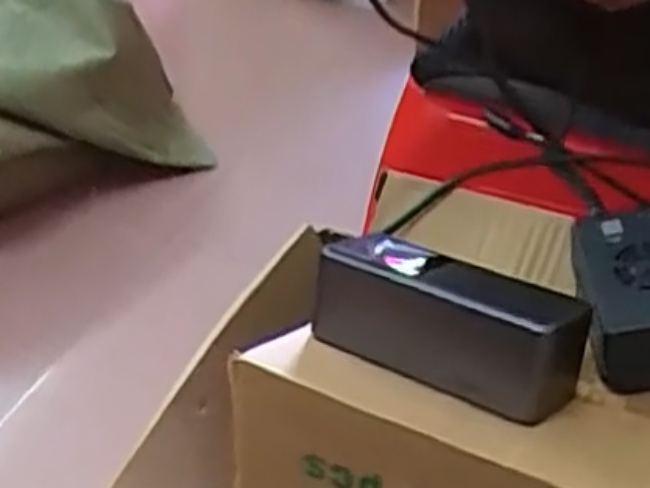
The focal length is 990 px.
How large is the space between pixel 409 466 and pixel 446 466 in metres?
0.018

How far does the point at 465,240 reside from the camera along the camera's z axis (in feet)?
1.942

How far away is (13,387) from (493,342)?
0.989 meters

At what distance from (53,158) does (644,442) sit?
1.036m

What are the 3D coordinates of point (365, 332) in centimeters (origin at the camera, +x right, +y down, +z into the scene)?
(2.0, 4.3, 48.0)

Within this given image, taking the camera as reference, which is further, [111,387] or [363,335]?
[111,387]

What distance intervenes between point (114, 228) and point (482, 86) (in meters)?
0.755

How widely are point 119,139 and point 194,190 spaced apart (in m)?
0.122

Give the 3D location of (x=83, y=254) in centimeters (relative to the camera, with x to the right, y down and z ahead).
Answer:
(-32.2, 1.5, 132.4)

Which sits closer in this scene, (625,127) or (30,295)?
(625,127)

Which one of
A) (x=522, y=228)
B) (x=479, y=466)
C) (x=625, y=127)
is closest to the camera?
(x=479, y=466)

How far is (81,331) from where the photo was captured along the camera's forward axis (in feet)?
4.287

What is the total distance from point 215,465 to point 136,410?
0.734 m

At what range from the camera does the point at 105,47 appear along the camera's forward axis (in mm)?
1267

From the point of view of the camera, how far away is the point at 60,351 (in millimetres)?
1298

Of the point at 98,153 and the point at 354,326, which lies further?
the point at 98,153

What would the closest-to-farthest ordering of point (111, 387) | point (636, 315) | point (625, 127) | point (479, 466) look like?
point (479, 466) < point (636, 315) < point (625, 127) < point (111, 387)

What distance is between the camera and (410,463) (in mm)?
427

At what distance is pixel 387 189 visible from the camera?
59.2cm

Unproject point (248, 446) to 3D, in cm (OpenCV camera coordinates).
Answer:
(-3.7, 9.9, 48.4)

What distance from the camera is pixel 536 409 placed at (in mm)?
445

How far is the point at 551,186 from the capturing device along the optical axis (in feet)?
1.881

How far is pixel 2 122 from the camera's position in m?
1.160
